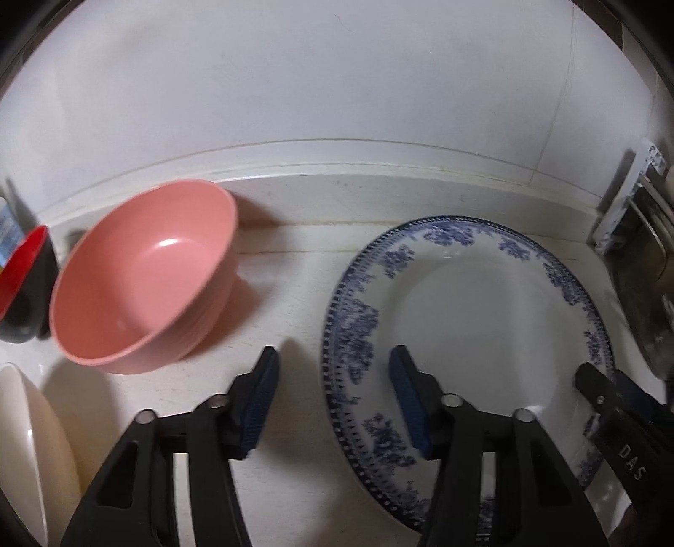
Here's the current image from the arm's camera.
Q: What's the difference between how far the surface at (464, 368) is and how far the surface at (314, 501) is from the camera?
A: Around 4 cm.
Q: Which of the surface at (268, 500) and the surface at (531, 408) is the camera farther from?
A: The surface at (531, 408).
Q: Guess how far the surface at (257, 416) is from the lens.
A: Around 8 cm.
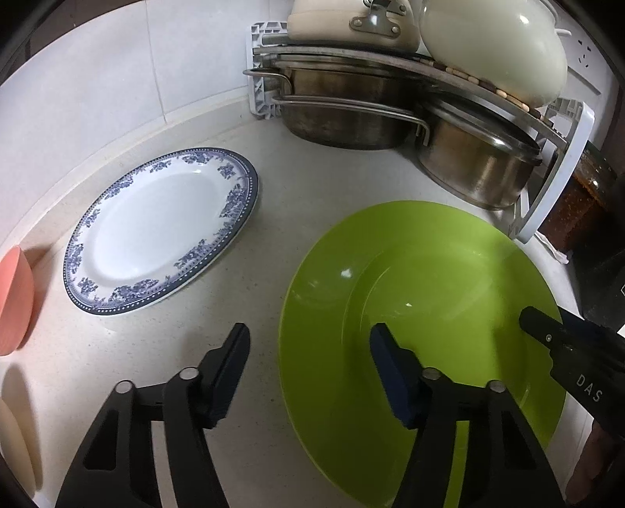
Q: What's the difference between how far the surface at (266, 125) is and how far the surface at (418, 275) is from the camera?
A: Around 16 cm.
Q: Which of the surface at (155, 329) and the surface at (146, 162) is the camera farther from?
A: The surface at (146, 162).
Q: Guess how far the surface at (298, 199) is from the lens.
A: Around 19 cm.
